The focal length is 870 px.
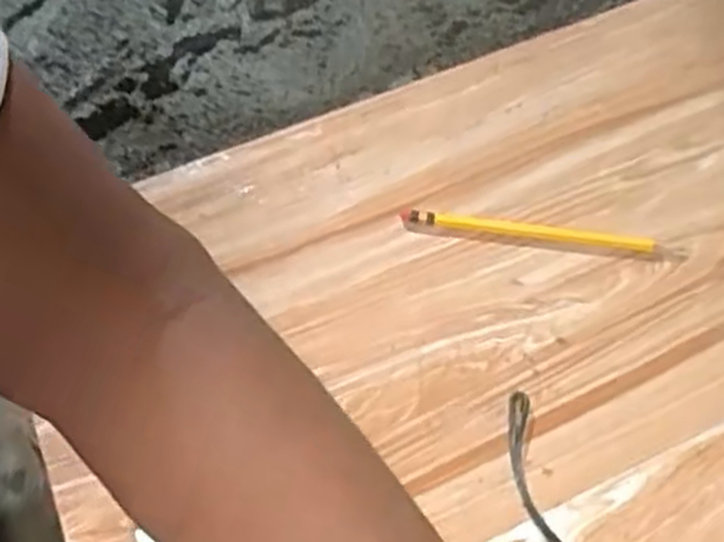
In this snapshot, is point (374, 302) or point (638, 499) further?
point (374, 302)

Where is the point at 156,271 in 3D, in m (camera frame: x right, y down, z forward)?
(-0.062, 0.000, 0.261)

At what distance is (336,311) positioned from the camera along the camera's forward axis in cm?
47.9

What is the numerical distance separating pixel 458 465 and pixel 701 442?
4.93 inches

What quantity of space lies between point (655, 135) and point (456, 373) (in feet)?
0.669

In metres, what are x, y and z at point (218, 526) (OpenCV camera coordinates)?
(-0.045, 0.079, 0.268)

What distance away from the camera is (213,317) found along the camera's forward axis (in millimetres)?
273

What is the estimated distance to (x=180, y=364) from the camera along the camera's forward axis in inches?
10.12

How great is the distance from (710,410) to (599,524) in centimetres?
8.7

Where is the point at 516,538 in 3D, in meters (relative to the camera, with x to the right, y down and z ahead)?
(0.076, 0.132, 0.429)

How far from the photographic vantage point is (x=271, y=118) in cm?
56.2

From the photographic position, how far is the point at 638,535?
42.9 centimetres

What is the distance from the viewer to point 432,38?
1.954ft

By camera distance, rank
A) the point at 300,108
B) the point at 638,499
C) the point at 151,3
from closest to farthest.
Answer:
the point at 638,499
the point at 300,108
the point at 151,3

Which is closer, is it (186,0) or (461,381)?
(461,381)

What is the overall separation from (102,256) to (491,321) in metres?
0.277

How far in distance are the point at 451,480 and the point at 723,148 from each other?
0.271 meters

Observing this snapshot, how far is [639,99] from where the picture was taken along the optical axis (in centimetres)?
55.4

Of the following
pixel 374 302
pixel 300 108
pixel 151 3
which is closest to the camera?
pixel 374 302

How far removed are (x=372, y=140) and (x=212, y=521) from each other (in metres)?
0.315

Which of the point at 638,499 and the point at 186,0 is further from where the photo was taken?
the point at 186,0

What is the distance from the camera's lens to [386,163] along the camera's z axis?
1.735 ft

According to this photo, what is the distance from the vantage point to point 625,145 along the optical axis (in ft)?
1.757
